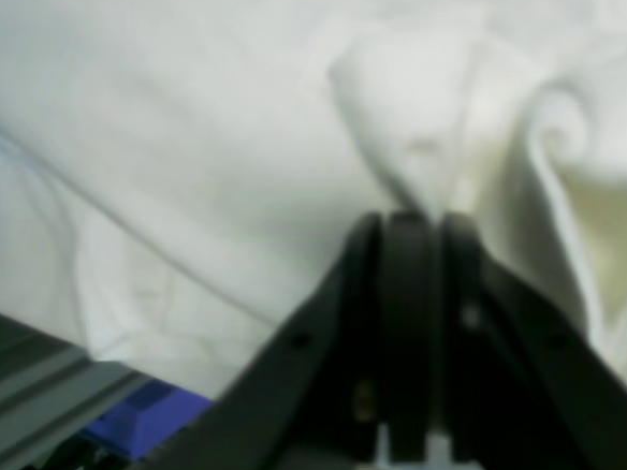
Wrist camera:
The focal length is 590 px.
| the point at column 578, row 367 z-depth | 7.2 centimetres |
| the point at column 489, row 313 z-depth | 8.9 centimetres |
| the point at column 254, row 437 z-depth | 6.8 centimetres |
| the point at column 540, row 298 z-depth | 8.8 centimetres |
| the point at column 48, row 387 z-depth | 29.0 centimetres |
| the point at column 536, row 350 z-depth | 7.6 centimetres |
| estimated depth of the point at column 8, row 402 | 27.1 centimetres |
